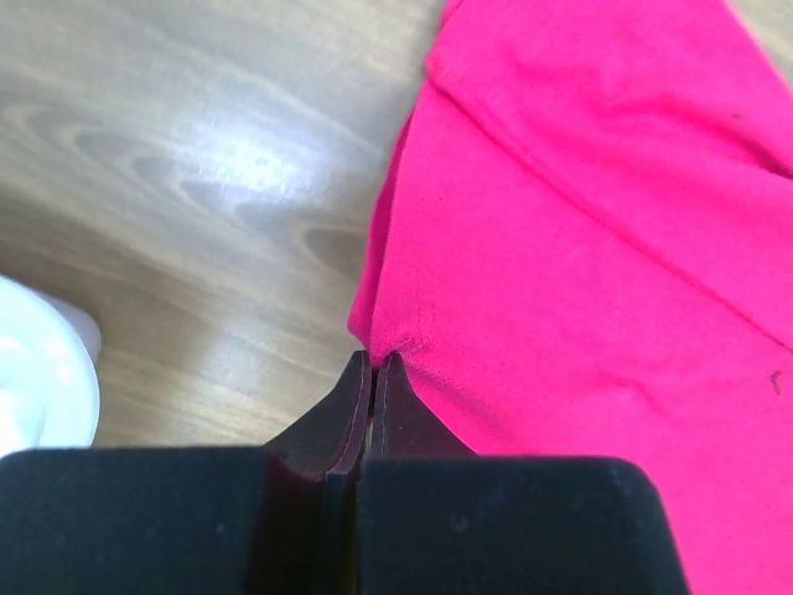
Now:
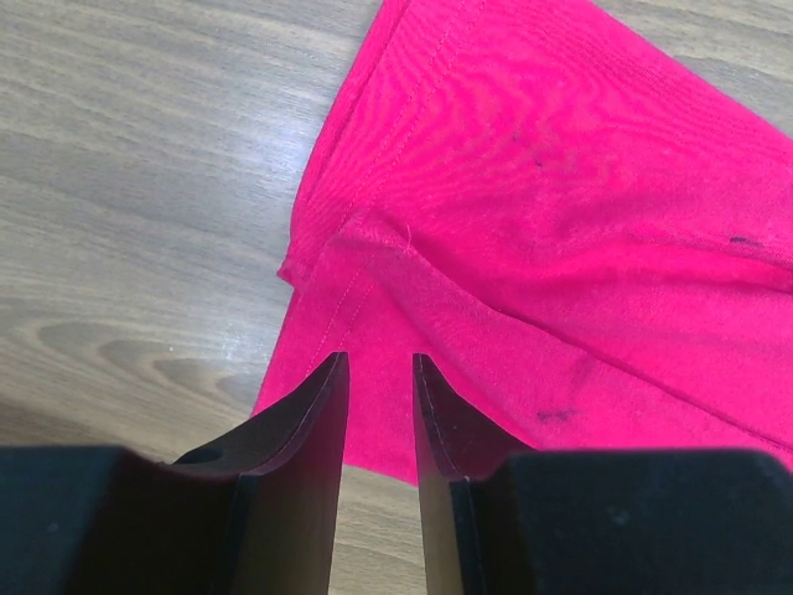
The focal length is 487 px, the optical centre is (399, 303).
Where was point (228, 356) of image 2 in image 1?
[251, 184]
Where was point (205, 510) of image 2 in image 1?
on the gripper
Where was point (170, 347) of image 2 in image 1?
[199, 170]
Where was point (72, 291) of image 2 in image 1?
[119, 104]
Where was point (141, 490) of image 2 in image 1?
on the gripper
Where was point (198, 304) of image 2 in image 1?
[233, 134]
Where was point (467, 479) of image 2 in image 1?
on the gripper
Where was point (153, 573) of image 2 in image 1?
on the gripper
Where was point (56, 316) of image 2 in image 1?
[98, 125]
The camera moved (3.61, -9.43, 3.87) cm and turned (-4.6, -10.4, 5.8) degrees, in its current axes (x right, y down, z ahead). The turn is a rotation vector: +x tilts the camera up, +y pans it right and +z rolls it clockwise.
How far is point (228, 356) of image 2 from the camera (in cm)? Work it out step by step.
Match in image 1: (251, 184)
Lens distortion: small
Without the rotation = (251, 184) rotated by (4.6, 10.4, -5.8) degrees = (328, 158)
Parallax in y = 158 − 356 = -198 px
Pixels from centre = 158 − 303 = -145 px
Depth = (focal length × move down − pixels from centre × move ahead) / parallax = (487 × (-9.43) − (-145) × 3.87) / (-198) = (-4592.41 − (-561.15)) / (-198) = -4031.26 / (-198) = 20.4 cm
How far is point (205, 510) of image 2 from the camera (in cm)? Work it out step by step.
Match in image 1: it moves with the camera, so can't triangulate
Depth ≈ 4.8 cm
